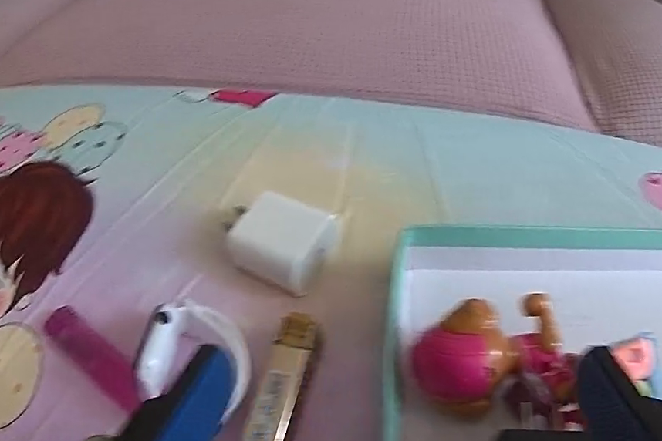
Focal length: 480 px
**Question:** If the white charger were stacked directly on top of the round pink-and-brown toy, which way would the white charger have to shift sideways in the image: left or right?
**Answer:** right

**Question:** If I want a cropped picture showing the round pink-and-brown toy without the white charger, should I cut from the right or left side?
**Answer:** left

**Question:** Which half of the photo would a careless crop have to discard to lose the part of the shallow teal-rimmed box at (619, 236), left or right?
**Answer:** right

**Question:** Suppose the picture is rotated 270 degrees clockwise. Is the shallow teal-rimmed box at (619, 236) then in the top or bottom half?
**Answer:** top

